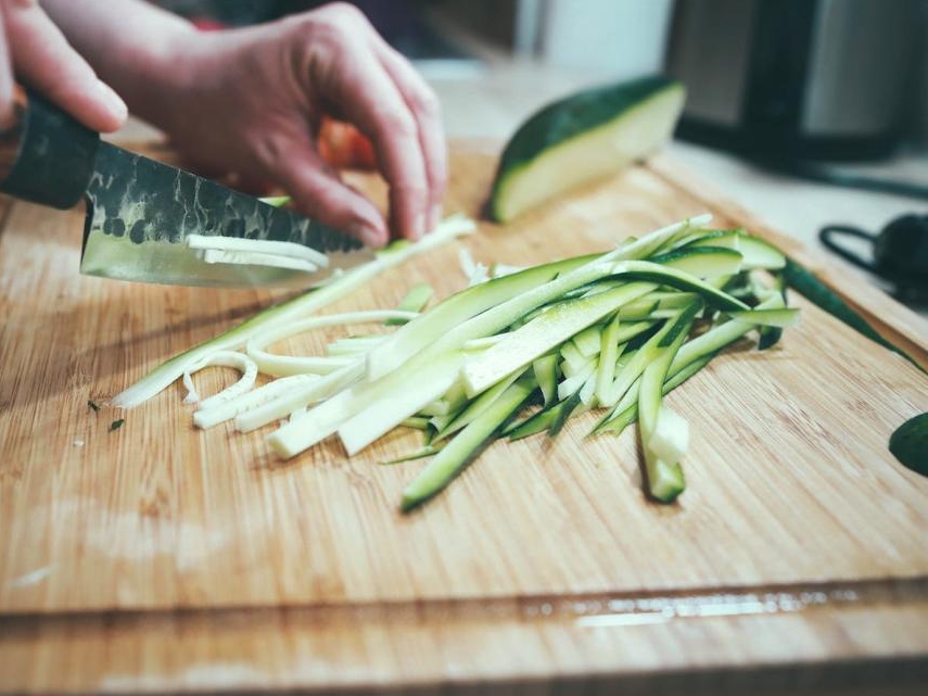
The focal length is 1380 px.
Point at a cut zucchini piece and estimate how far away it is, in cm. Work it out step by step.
Position in the image: (584, 141)
Endpoints: (491, 195), (682, 87)
Apparent size = sqrt((682 - 491)**2 + (195 - 87)**2) = 219 px
True size ~ 11.2 cm
Depth = focal length * true size / apparent size = 1380 * 11.2 / 219 = 70.6 cm
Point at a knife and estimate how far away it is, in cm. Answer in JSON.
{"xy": [144, 206], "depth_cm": 50.8}
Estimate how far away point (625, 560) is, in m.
0.43
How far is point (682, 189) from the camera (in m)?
0.70
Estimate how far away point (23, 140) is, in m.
0.46
